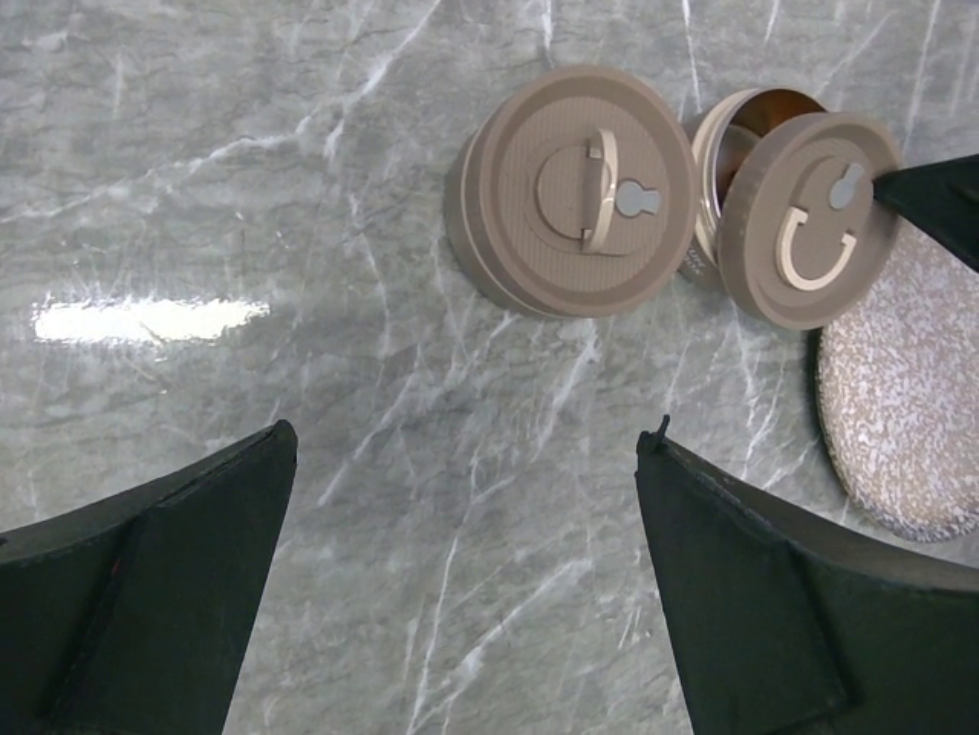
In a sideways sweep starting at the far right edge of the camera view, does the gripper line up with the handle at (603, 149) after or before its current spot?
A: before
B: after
A
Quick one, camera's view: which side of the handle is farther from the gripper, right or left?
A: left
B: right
B
